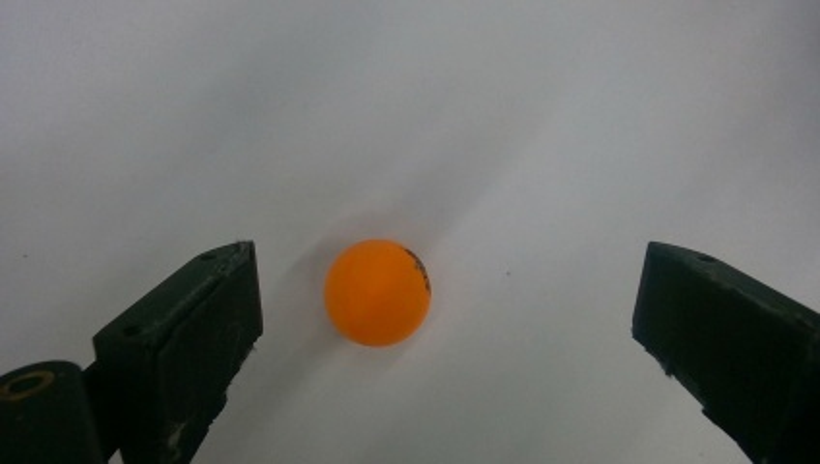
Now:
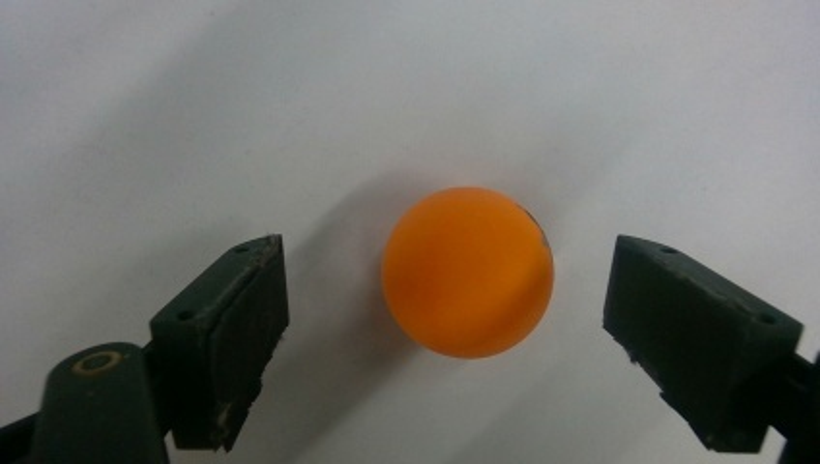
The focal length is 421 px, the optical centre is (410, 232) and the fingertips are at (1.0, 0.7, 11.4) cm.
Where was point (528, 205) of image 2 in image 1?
[412, 245]
